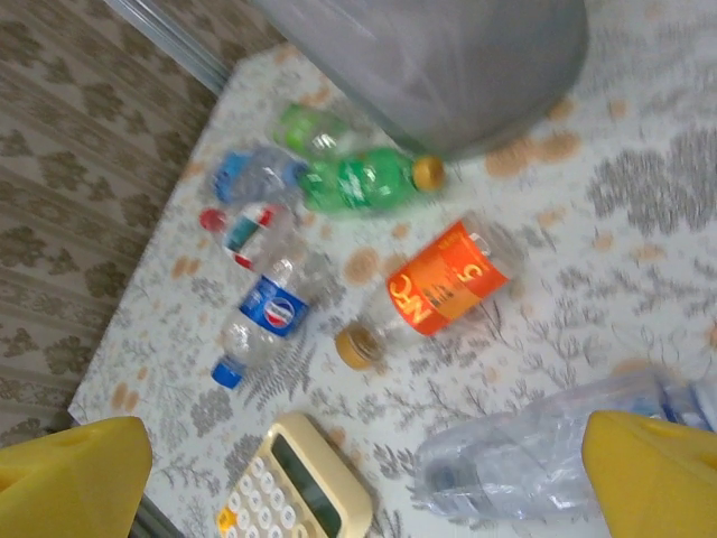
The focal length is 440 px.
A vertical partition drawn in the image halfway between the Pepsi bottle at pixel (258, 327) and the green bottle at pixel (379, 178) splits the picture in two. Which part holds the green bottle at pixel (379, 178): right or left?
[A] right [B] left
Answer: A
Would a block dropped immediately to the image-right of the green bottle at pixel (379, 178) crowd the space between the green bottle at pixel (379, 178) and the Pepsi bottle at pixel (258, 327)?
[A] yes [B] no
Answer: B
